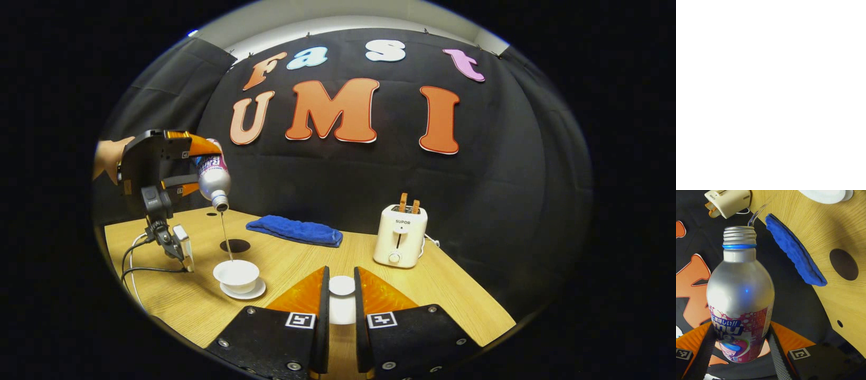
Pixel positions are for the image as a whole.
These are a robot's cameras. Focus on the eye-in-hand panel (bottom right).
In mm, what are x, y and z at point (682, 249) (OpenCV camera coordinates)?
(-468, -222, 447)

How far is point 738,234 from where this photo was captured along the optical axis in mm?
74

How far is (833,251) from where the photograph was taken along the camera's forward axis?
0.962ft

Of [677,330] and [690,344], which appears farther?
[677,330]

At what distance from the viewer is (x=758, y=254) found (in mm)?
519

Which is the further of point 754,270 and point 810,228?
point 810,228

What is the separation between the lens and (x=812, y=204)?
19.9cm

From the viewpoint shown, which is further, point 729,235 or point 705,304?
point 705,304

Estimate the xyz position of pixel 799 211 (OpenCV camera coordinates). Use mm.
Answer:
(106, -239, 269)

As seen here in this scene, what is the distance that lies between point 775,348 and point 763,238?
539mm

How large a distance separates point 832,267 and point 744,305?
0.374 metres

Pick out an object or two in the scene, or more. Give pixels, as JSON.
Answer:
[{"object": "water bottle", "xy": [740, 292]}]

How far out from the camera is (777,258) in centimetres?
53.5

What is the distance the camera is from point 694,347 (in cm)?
6.7

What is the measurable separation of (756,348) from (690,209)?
667 mm

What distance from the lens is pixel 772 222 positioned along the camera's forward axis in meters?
0.409

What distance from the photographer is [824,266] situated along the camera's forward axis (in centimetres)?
39.2

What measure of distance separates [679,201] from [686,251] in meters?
0.336
